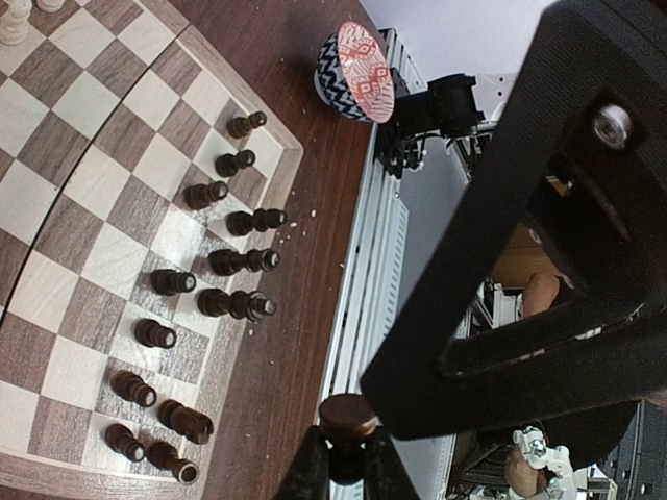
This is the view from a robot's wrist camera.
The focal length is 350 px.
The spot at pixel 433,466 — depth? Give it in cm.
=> Close to 59.8 cm.
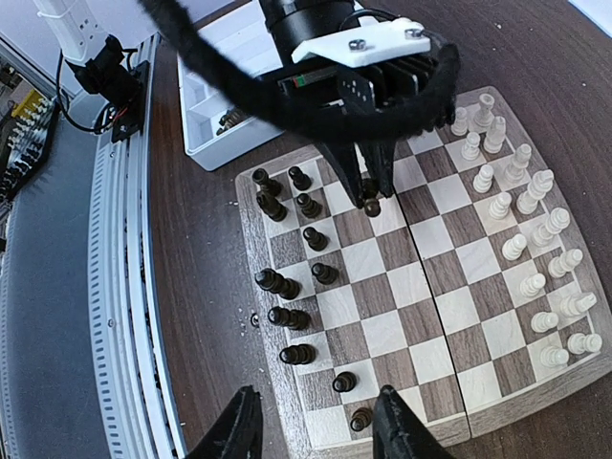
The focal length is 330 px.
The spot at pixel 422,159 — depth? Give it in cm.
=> Close to 27.2 cm.
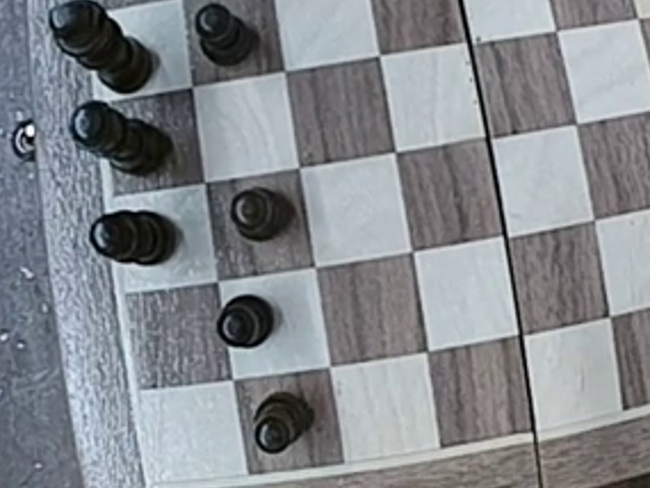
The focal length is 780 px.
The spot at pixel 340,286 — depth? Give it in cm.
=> Close to 23.4 cm.
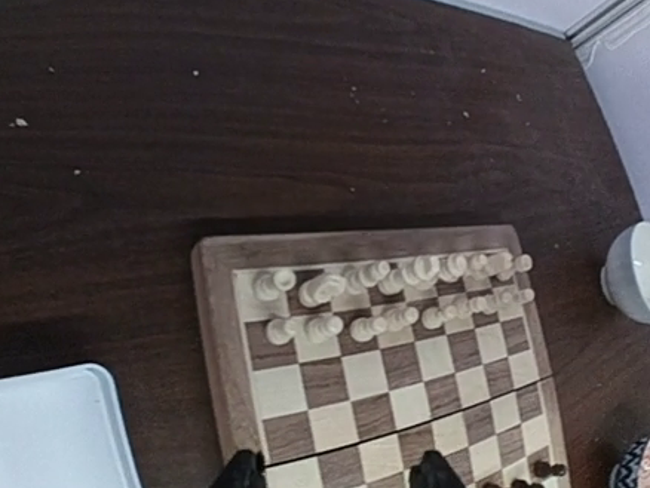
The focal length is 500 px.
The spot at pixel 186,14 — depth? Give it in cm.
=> Close to 37.3 cm.
